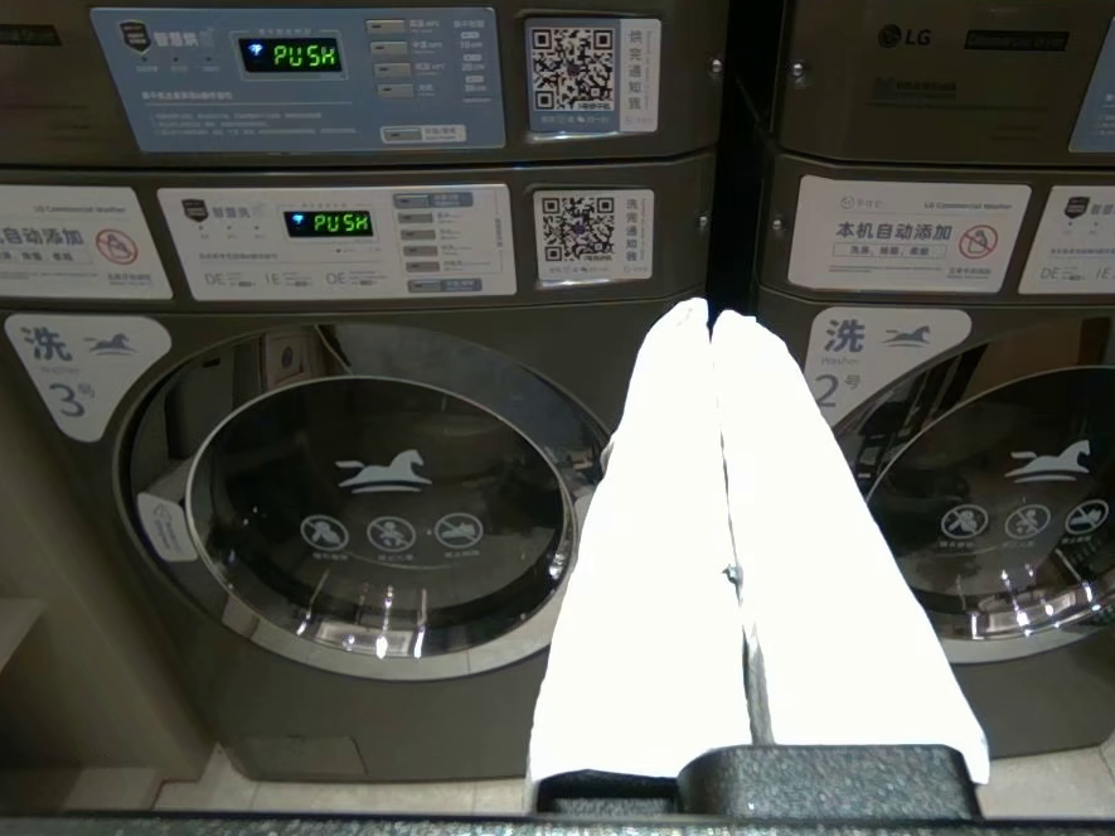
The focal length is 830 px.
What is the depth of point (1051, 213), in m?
0.70
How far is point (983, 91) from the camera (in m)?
0.64
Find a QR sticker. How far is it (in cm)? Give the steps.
Position in the image: (575, 52)
Edges: (532, 69), (616, 69)
Span in the image = 616 - 532 = 84 px
Real span ≈ 6.3 cm
Depth = focal length · real span / span in the image = 830 · 6.3 / 84 = 62.2 cm
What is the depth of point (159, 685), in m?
1.15
